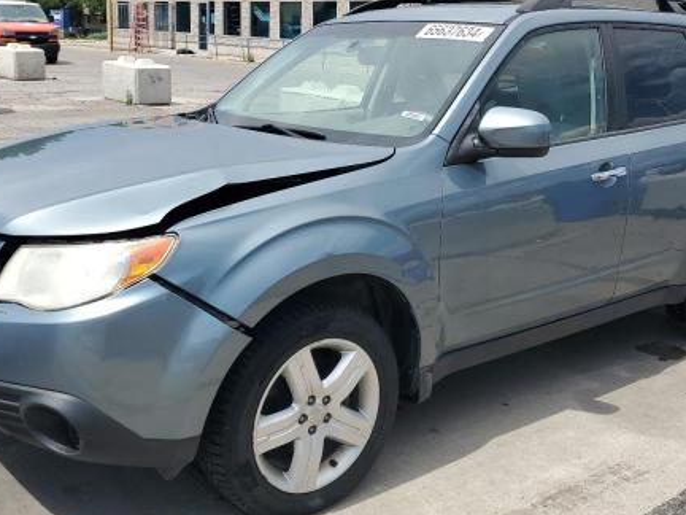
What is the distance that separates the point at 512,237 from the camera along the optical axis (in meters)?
3.43

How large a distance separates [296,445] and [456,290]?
0.86 metres

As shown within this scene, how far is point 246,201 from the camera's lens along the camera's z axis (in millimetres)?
2765

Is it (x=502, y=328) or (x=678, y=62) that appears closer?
(x=502, y=328)

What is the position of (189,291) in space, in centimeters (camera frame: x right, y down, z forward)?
(-46, 10, 254)

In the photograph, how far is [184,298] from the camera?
8.31 ft

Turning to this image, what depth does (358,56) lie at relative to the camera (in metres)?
3.97

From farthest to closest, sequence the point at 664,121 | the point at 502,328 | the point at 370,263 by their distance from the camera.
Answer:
the point at 664,121 > the point at 502,328 > the point at 370,263

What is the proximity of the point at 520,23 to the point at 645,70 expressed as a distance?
940 millimetres

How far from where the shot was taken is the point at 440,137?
3249 millimetres

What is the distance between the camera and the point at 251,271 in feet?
8.67

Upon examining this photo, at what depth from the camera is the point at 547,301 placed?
3695 mm

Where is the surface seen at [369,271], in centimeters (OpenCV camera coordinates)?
(9, 5, 294)

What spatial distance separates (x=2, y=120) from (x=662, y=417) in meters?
12.3

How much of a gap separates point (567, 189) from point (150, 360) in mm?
1974

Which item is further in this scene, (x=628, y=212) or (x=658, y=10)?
(x=658, y=10)

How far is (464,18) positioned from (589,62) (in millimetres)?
650

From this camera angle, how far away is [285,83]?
4.11 m

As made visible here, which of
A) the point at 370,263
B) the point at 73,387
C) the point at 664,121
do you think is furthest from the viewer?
the point at 664,121

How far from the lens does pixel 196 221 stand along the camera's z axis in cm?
262

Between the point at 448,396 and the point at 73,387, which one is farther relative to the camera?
the point at 448,396

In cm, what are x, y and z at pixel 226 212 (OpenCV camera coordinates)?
(-37, -14, 269)

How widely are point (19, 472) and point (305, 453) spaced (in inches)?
45.1
